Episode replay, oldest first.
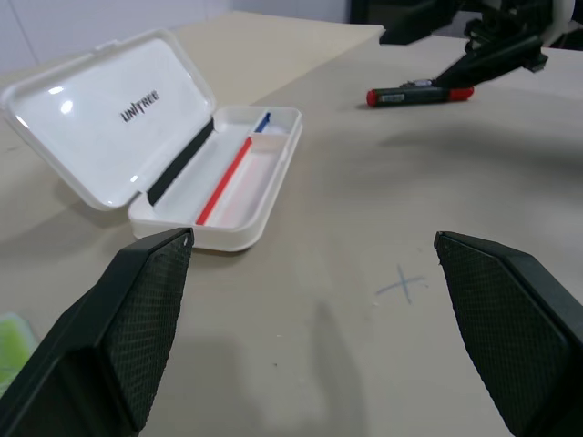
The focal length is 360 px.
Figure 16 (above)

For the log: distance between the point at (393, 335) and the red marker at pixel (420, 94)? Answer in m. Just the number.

0.307

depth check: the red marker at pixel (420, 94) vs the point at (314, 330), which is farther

red marker at pixel (420, 94)

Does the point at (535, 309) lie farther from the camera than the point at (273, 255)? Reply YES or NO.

NO

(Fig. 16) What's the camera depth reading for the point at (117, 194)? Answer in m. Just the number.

0.233

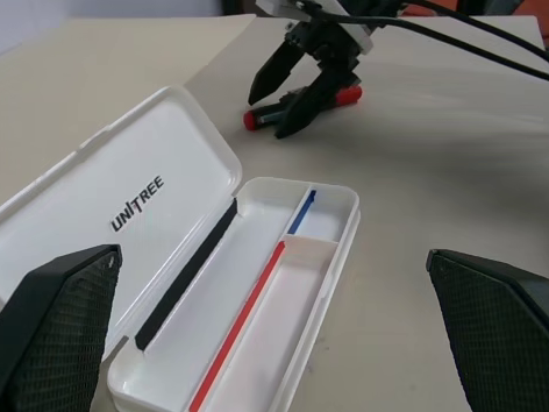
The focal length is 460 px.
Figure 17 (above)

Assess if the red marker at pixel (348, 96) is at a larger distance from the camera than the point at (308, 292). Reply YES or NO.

YES

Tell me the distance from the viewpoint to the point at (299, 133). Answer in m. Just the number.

0.423

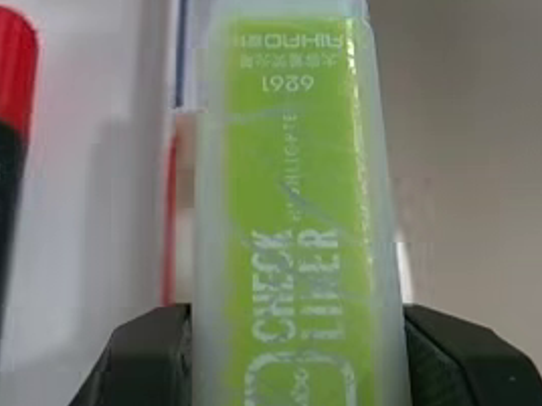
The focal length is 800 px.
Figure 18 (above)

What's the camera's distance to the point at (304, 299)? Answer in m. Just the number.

0.089

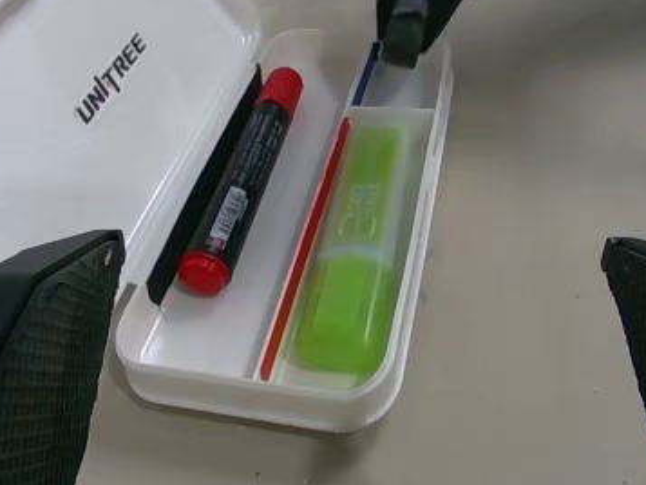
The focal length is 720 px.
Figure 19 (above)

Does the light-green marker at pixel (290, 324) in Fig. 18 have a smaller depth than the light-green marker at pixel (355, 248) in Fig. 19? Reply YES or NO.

YES

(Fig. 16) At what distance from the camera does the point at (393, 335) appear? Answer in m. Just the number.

0.185

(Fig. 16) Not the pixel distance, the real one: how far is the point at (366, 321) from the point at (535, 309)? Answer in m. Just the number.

0.133

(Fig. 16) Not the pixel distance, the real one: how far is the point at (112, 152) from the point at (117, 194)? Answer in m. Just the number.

0.029

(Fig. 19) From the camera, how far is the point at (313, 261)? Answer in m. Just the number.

0.240

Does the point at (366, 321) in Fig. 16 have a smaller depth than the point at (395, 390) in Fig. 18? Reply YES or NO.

NO

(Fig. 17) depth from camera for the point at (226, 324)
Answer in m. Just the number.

0.239

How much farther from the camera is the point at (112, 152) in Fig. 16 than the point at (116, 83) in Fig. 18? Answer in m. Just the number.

0.075

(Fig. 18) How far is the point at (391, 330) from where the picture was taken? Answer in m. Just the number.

0.088

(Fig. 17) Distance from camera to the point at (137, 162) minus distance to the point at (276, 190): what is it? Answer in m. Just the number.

-0.078

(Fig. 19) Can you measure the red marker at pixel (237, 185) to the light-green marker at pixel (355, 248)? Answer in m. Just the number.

0.053

